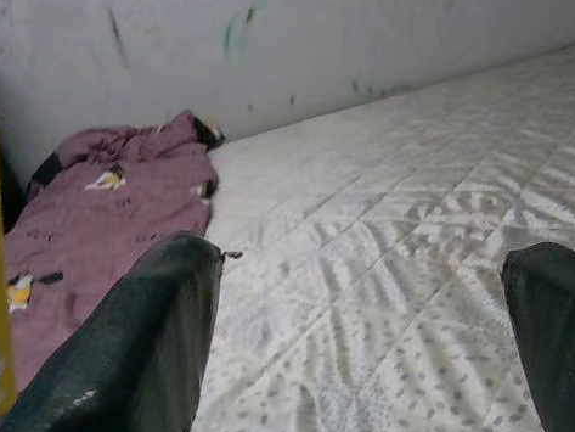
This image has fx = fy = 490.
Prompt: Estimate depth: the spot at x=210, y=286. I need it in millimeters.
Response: 95 mm

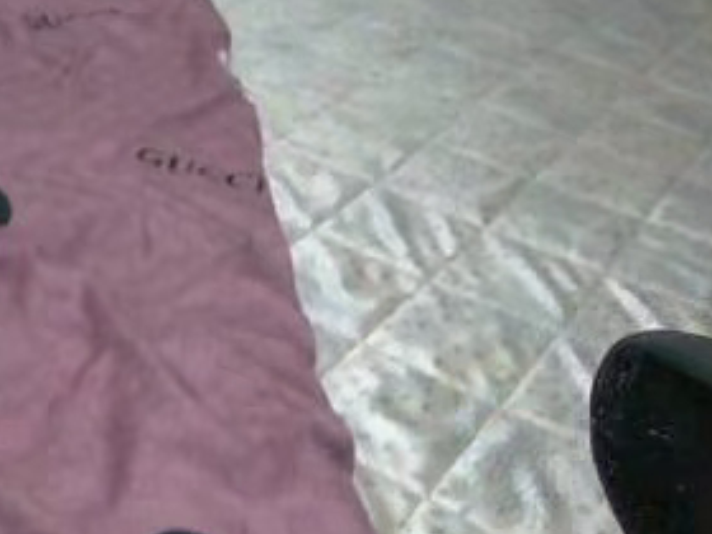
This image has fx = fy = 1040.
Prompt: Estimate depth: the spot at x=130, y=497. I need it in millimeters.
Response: 477 mm

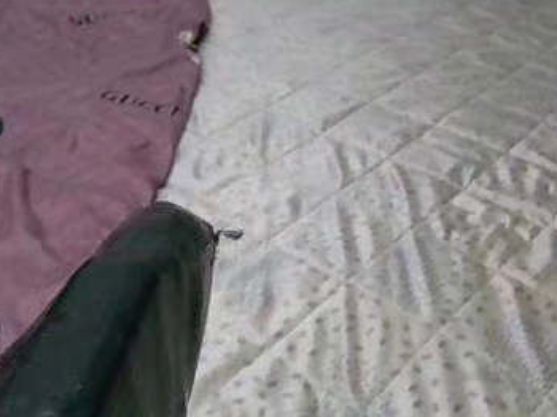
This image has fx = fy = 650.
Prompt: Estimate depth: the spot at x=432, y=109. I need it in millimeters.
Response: 797 mm

